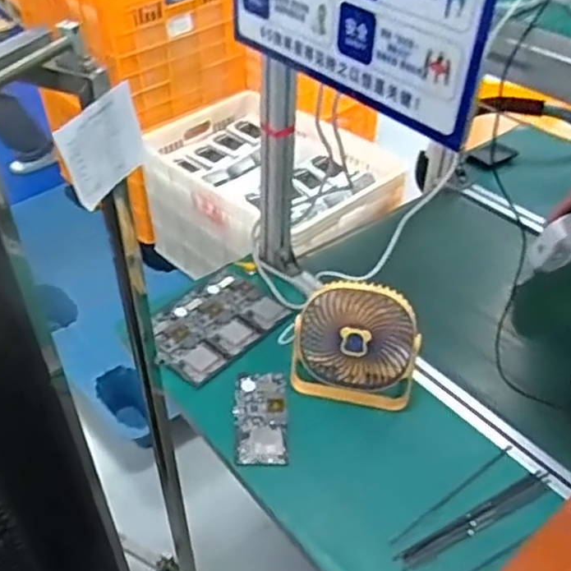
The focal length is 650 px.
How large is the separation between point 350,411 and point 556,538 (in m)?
0.311

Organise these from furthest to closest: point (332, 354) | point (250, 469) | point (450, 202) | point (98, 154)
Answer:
point (450, 202) > point (332, 354) > point (250, 469) > point (98, 154)

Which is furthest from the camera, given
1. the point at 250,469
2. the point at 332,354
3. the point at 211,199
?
the point at 211,199

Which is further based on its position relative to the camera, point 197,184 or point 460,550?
point 197,184

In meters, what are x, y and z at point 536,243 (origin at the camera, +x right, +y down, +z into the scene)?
(0.422, -0.068, 1.166)

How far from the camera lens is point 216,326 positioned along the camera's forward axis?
1.041 m

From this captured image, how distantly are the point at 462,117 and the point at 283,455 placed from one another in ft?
1.520

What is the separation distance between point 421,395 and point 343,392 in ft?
0.373

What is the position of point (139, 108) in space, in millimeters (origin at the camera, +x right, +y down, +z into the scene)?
(-466, -555, 2047)

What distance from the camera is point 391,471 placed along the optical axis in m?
0.860

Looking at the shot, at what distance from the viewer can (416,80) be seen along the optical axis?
740 mm

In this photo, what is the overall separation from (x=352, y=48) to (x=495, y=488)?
57.1 cm

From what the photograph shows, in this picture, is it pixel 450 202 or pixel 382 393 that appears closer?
pixel 382 393

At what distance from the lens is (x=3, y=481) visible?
3.615ft

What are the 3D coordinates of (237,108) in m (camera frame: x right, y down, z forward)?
(-0.169, -0.586, 2.200)

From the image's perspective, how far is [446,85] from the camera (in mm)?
714

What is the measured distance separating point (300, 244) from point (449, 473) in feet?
3.179

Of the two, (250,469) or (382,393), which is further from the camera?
(382,393)

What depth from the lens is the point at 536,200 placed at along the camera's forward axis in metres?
1.458

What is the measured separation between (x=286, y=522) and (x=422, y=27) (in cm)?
57.5

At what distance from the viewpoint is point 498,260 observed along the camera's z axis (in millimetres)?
1326

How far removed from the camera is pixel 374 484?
2.783 feet

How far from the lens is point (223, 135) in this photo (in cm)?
222.9
